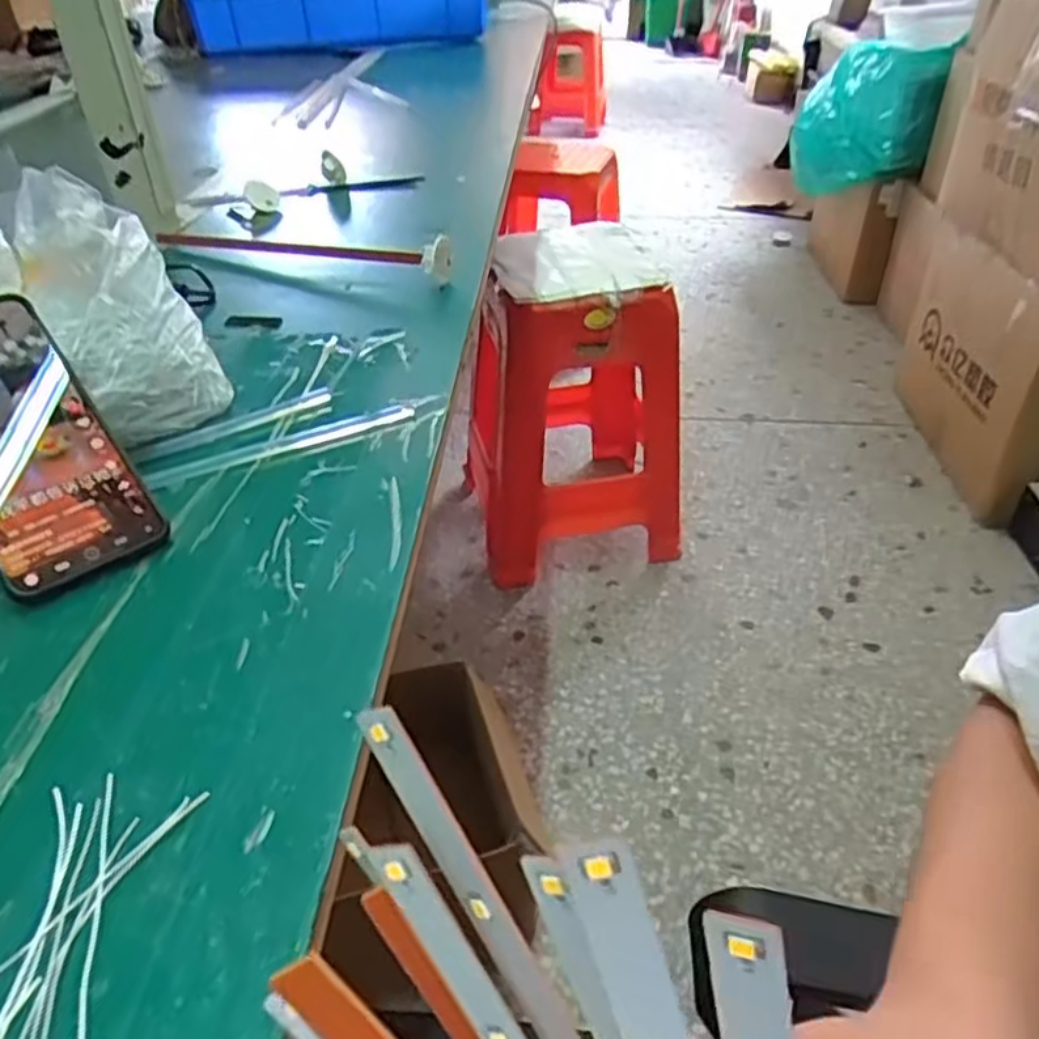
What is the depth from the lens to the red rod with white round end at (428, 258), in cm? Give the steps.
Edges: (158, 234), (451, 275)
Physical span across the line of sight ≈ 26.0 cm
Span in the image = √((451 - 158)² + (275 - 234)²) = 296 px
Focal length ≈ 810 px
Distance from the camera = focal length · physical span / span in the image = 810 · 26.0 / 296 = 71.1 cm
